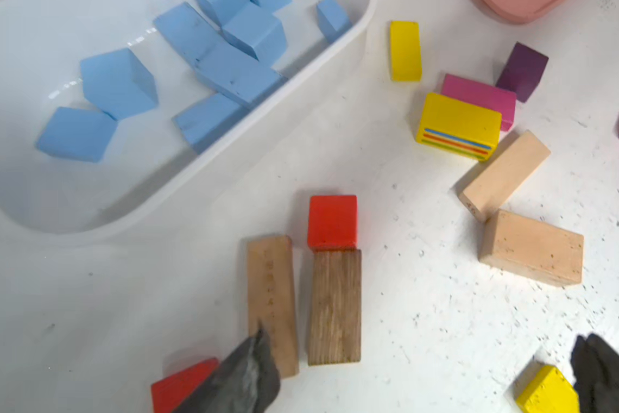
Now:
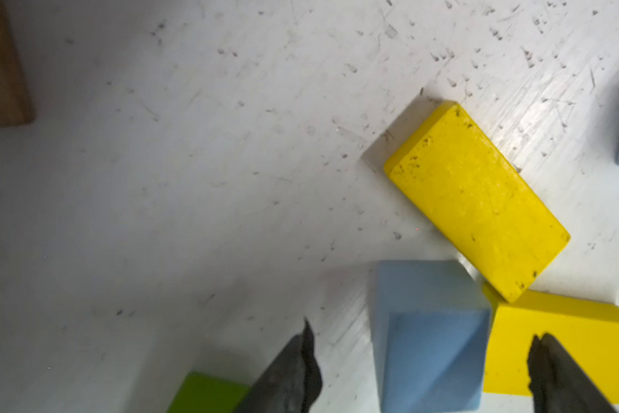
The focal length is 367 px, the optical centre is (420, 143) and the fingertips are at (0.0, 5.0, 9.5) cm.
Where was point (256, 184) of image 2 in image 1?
[450, 405]
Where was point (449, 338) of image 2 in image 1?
out of view
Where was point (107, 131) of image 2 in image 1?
[388, 367]
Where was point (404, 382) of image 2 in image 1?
out of view
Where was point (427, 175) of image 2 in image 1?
[543, 407]
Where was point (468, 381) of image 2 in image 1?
out of view
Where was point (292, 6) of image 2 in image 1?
[472, 309]
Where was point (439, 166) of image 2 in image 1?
[549, 402]
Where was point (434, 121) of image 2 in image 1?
[544, 375]
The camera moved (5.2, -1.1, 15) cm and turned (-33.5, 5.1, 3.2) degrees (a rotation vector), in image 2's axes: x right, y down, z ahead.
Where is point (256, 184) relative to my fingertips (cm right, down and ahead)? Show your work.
Same point in image 1: (450, 405)
Lens distortion: small
With the camera's turn undone = (450, 405) rotated by (33.5, -5.1, -3.2) degrees = (420, 155)
Parallax in x = 420 - 256 = 164 px
Pixels from centre = 420 - 420 = 0 px
Depth = (focal length · move right - pixels from centre · move ahead) / parallax = (367 · 5.2 - 0 · 15) / 164 = (1908.4 - 0) / 164 = 1908.4 / 164 = 11.6 cm
Right of the camera = (x - centre x) · depth / focal length = (256 - 420) · 11.6 / 367 = -5.2 cm
Down from the camera = (y - centre y) · depth / focal length = (184 - 143) · 11.6 / 367 = 1.3 cm
Offset = (right, down, depth) - fingertips = (-5.2, 1.3, 11.6) - (0.0, 5.0, 9.5) = (-5.2, -3.7, 2.1) cm
If I closed now, would that point be between the fingertips? no
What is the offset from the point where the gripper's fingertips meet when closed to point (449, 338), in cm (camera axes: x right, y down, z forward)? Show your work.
Same point in image 1: out of view, so can't triangulate
Estimated depth ≈ 10.4 cm
Right of the camera ≈ 0.8 cm
Down from the camera ≈ 5.2 cm
Offset = (right, down, depth) - fingertips = (0.8, 5.2, 10.4) - (0.0, 5.0, 9.5) = (0.8, 0.2, 0.9) cm
If I closed now, would that point be between the fingertips? maybe
